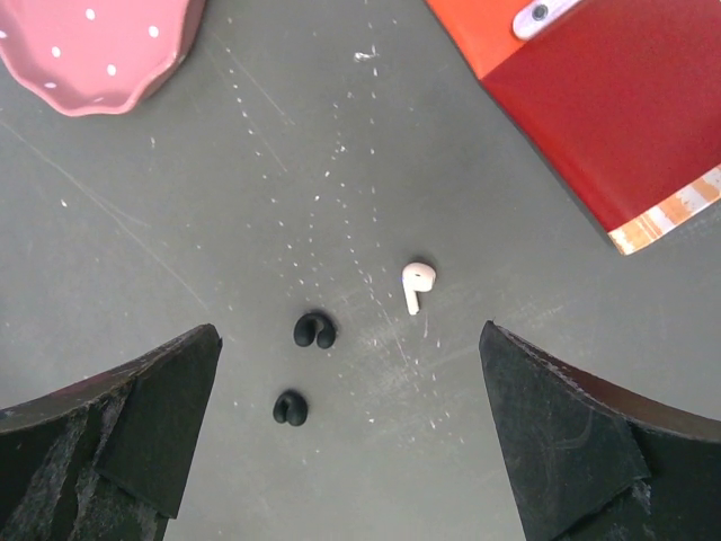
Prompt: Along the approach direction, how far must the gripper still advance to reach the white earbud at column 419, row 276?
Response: 72 mm in the pointing direction.

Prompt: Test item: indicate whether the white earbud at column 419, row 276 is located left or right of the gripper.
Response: Right, judging by the image.

